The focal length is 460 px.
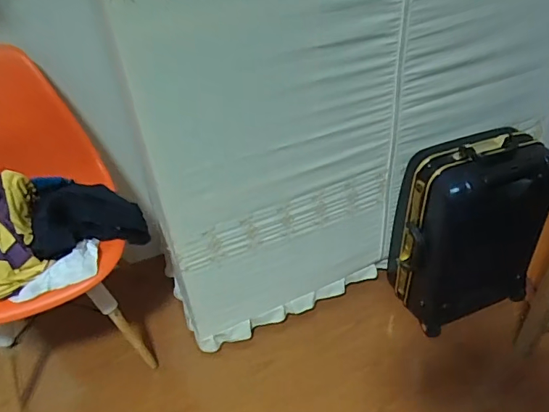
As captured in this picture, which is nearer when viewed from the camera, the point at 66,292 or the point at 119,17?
the point at 119,17

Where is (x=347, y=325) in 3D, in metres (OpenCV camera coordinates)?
(0.221, 0.363, 1.385)

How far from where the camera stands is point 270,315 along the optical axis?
136.5 cm

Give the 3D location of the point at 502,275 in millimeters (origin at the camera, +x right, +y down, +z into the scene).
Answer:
(675, 205, 1331)

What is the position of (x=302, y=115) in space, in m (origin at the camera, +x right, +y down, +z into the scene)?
(0.063, -0.204, 1.032)

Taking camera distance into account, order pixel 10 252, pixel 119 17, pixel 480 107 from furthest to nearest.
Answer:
pixel 480 107, pixel 10 252, pixel 119 17

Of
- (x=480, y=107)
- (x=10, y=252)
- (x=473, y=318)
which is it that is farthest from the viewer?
(x=473, y=318)

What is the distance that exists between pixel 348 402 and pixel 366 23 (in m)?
0.936

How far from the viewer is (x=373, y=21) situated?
3.110 ft

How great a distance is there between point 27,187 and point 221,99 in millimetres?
482

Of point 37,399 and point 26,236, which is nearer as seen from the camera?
point 26,236

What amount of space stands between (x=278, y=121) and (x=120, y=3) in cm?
39.2

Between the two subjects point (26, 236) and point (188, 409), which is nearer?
point (26, 236)

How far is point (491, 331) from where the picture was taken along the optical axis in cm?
133.4

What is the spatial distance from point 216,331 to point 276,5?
872 mm

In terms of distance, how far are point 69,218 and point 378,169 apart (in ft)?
2.517

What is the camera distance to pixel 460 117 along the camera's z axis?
1212 mm

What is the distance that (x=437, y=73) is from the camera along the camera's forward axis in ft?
3.608

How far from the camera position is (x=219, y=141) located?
1.079 metres

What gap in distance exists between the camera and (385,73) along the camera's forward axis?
1039mm

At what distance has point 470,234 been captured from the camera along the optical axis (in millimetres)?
1226

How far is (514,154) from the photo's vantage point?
1.095 metres

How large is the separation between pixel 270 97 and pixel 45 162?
0.648 meters
